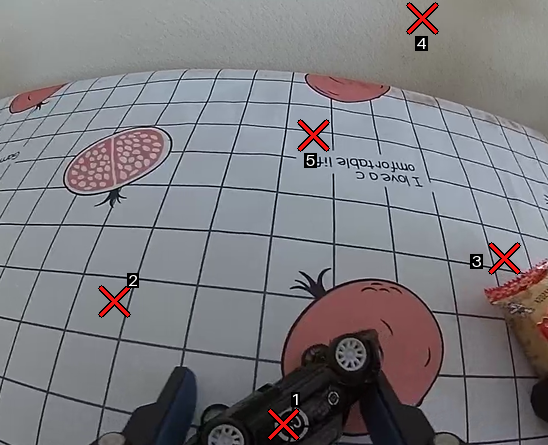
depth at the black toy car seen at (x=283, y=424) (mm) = 84
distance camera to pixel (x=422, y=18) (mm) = 271
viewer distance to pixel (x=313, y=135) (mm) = 215
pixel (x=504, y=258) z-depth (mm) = 161
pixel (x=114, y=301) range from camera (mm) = 141
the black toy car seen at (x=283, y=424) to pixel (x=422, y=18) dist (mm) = 345
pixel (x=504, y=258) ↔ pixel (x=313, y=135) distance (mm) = 135
